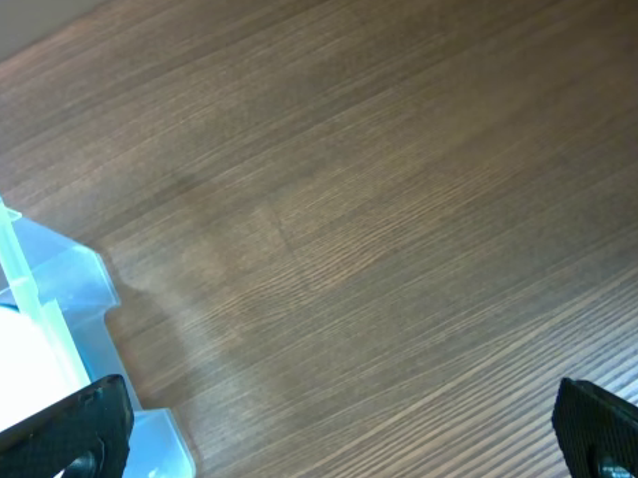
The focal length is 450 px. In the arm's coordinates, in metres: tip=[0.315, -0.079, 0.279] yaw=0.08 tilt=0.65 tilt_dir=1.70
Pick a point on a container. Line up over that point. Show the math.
Container: pixel (8, 275)
Spot straight below the gripper: (366, 351)
Offset right in the picture ≈ -0.220 m
Offset up in the picture ≈ 0.047 m
Picture right, in the arm's axes = (cos(yaw), sin(yaw)) = (cos(0.08), sin(0.08)) = (0.997, 0.080)
Picture up, in the arm's axes = (-sin(yaw), cos(yaw)) = (-0.080, 0.997)
Move = offset right * picture right + offset up * picture up = -0.220 * (0.997, 0.080) + 0.047 * (-0.080, 0.997) = (-0.223, 0.029) m
Target = tip + move = (0.315, -0.079) + (-0.223, 0.029) = (0.092, -0.050) m
Length of the move = sqrt((-0.223)^2 + 0.029^2) = 0.225 m
Lined up already (within 0.02 m)? 0.225 >= 0.02, so no
